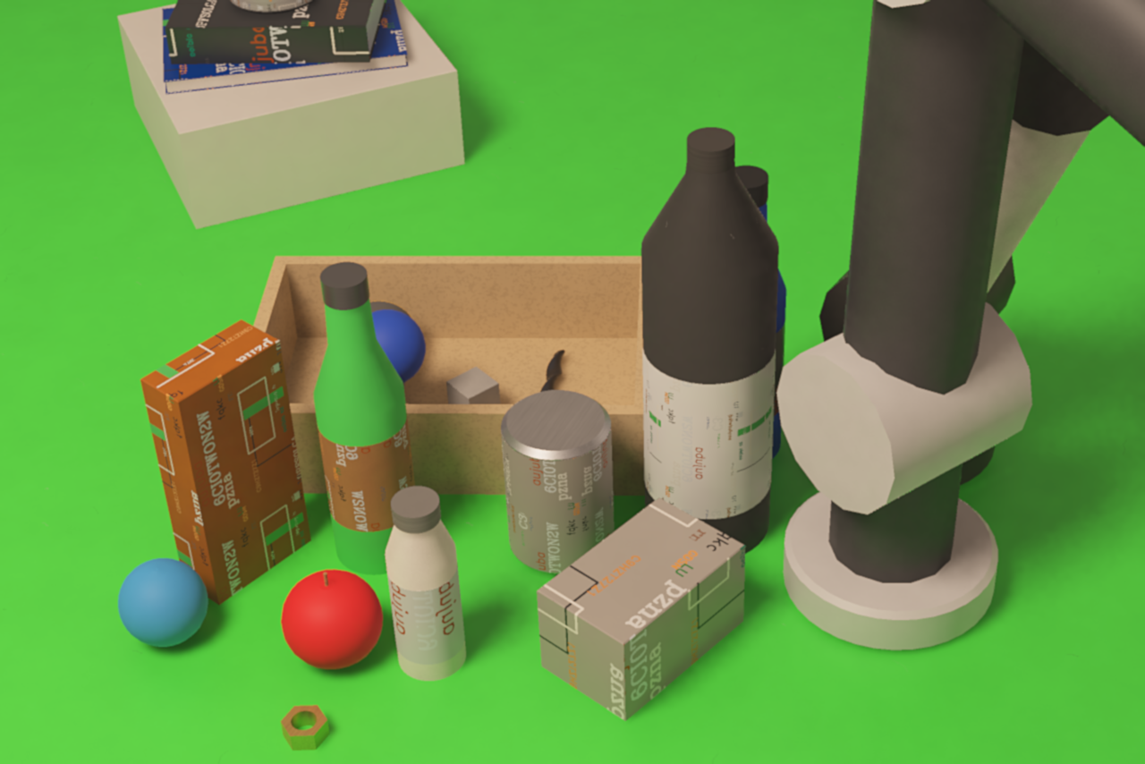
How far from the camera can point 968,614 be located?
1252 mm

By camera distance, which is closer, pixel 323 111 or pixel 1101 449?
pixel 1101 449

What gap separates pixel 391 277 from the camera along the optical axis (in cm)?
151.4

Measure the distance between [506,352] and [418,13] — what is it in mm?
621

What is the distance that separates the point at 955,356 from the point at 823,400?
0.285 feet

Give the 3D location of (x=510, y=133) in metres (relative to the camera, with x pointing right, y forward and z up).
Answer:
(-0.059, 1.811, 0.235)

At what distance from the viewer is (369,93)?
5.539 feet

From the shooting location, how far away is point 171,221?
1.709 m

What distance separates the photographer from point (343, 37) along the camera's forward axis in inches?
66.38

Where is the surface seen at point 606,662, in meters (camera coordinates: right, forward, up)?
(0.021, 1.196, -0.175)

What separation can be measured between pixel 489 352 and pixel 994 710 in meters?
0.516

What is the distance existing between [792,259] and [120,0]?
86.5 centimetres

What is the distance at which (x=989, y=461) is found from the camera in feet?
4.585

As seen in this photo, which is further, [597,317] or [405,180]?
[405,180]

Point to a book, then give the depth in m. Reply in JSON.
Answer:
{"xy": [273, 33], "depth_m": 1.687}

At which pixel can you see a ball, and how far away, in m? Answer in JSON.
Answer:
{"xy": [163, 602], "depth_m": 1.246}

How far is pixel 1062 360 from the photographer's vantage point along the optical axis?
1.500 metres

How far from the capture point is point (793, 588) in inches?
50.53

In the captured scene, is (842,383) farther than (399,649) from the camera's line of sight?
No
